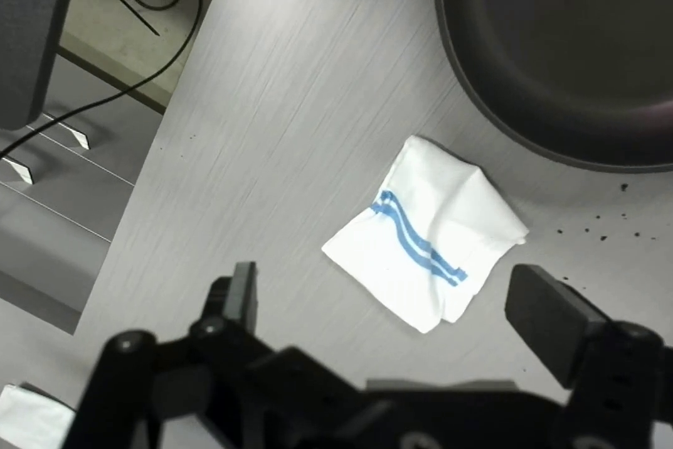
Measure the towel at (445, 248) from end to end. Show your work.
Actual span ≈ 14.8 cm
Opposite edges: (378, 190), (484, 282)
Apparent span = √((484 - 378)² + (282 - 190)²) = 140 px
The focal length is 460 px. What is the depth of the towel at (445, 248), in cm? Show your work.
Depth = focal length · actual span / apparent span = 460 · 14.8 / 140 = 48.6 cm
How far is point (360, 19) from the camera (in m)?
0.385
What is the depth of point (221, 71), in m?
0.423
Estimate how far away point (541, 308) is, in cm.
14.0
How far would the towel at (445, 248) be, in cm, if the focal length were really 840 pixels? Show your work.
Depth = focal length · actual span / apparent span = 840 · 14.8 / 140 = 88.8 cm
